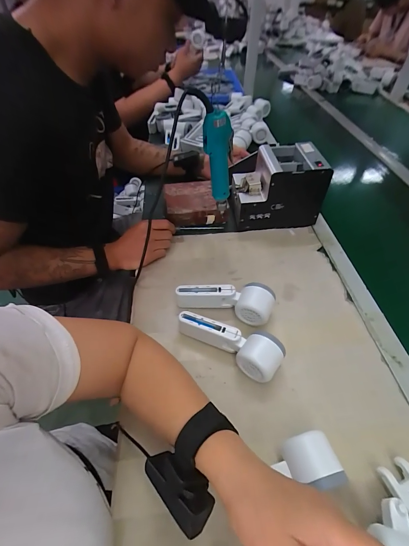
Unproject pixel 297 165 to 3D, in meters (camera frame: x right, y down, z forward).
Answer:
(0.196, -0.225, 0.566)

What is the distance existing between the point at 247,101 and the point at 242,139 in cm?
24.6

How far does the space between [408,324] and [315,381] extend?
130.7 centimetres

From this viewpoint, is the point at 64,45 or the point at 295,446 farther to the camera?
the point at 64,45

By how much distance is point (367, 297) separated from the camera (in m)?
0.506

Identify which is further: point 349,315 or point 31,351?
point 349,315

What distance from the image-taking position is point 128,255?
542mm

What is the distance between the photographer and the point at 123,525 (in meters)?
0.306

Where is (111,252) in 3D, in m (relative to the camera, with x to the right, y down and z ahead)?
(-0.187, -0.042, 0.545)

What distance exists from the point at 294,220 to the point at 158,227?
30.5 cm

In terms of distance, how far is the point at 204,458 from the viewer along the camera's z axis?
23.2 cm

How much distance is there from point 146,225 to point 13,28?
0.319m

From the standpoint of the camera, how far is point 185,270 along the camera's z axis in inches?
21.38

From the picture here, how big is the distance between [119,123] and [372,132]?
1607mm

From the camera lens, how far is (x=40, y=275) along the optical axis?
0.479 m

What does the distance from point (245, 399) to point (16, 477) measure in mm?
285

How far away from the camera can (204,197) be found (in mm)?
648

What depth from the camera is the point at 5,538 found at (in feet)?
0.530

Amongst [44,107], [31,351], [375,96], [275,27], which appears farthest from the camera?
[275,27]

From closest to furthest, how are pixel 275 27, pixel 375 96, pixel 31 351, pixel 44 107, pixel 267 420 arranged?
pixel 31 351
pixel 267 420
pixel 44 107
pixel 375 96
pixel 275 27

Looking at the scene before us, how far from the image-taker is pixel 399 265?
142.0 cm

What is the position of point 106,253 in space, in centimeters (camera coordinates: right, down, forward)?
(-20.0, -4.1, 54.6)

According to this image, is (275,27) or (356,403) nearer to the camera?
(356,403)
